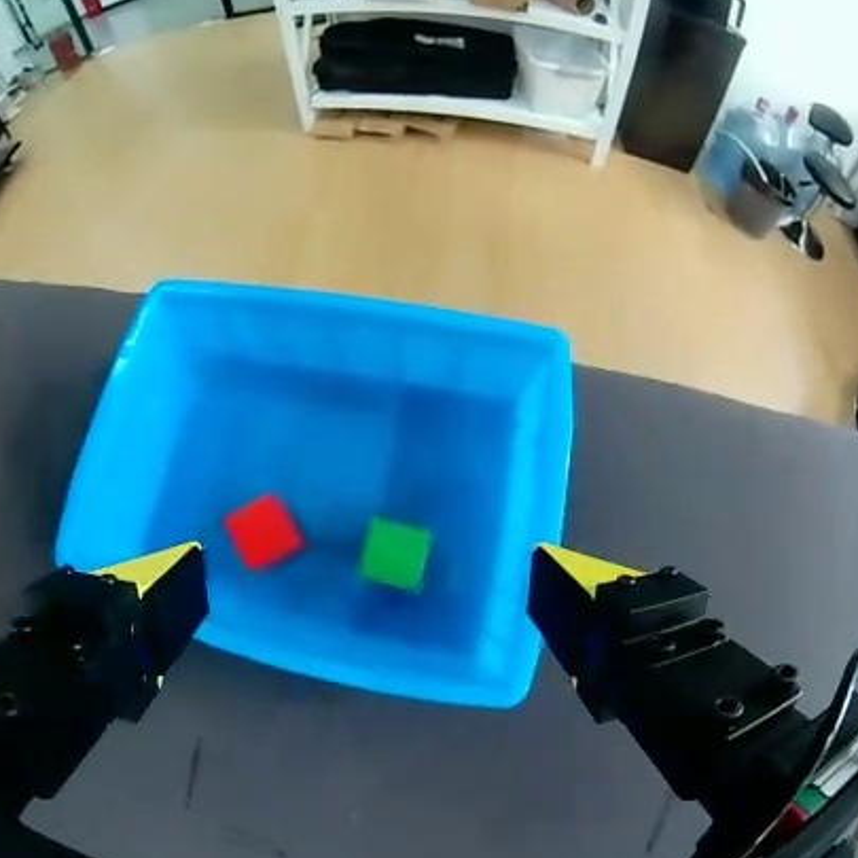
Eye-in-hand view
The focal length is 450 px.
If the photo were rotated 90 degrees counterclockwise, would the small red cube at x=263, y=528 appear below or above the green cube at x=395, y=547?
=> Below.
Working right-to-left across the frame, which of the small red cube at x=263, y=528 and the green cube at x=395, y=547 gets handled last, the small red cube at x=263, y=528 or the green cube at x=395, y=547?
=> The small red cube.
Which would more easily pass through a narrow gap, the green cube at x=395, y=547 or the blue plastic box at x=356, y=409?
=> The green cube.
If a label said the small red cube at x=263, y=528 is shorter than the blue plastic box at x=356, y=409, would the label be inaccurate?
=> No.
